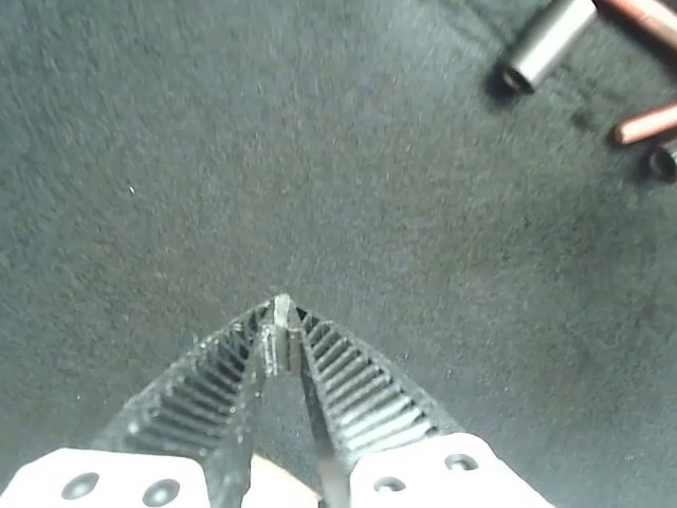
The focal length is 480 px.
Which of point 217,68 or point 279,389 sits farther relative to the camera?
point 279,389

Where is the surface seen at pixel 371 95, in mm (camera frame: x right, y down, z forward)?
(13, -62, 186)

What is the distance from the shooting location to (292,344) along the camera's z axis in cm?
11.9

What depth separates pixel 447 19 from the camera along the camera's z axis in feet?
0.60

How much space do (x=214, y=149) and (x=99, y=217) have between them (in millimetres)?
52

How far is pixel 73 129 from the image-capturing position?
180 mm

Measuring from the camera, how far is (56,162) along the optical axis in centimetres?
18.2

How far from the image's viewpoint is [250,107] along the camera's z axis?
0.601ft

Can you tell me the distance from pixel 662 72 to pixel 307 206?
6.03 inches

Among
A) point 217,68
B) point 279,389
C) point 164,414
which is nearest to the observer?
point 164,414

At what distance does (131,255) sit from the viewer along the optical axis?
0.625 feet

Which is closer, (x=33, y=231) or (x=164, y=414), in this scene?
(x=164, y=414)

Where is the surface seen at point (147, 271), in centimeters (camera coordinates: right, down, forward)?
(-7.7, 0.7, 19.2)

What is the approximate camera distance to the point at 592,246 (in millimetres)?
204

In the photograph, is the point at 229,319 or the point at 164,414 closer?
the point at 164,414

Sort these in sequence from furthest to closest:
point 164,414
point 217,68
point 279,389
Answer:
point 279,389 → point 217,68 → point 164,414

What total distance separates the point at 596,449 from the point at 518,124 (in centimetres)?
15.4

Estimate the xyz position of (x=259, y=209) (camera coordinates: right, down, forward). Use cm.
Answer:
(-3.2, -1.8, 19.1)

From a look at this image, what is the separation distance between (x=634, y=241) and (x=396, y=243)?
0.10 m

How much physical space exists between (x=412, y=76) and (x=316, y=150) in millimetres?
46

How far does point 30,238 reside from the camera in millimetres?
186

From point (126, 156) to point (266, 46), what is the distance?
0.07 meters

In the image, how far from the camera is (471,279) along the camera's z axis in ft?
0.67
